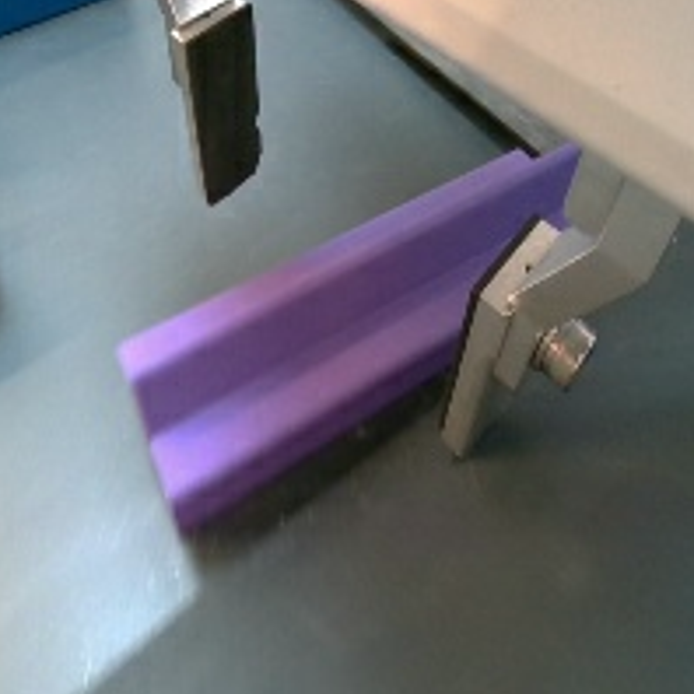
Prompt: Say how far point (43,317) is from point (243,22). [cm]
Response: 10.6

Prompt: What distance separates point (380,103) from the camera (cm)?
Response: 26.4

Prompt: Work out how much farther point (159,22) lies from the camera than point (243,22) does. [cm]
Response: 14.6

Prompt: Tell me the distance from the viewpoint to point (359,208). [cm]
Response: 22.6

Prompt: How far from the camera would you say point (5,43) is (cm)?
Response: 27.4

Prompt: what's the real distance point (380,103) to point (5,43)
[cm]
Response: 19.4

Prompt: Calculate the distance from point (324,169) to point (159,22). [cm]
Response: 12.9

